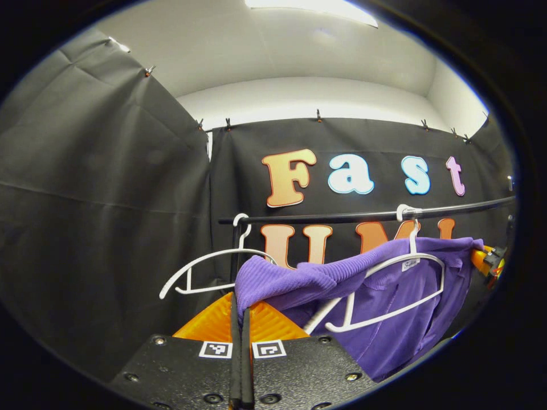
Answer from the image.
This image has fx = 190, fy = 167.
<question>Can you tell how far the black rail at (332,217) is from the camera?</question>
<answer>30.8 cm.</answer>
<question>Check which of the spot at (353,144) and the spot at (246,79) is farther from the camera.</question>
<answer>The spot at (246,79).</answer>
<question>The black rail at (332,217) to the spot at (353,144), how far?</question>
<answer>74.3 cm.</answer>
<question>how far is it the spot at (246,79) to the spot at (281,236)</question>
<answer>261.7 cm.</answer>
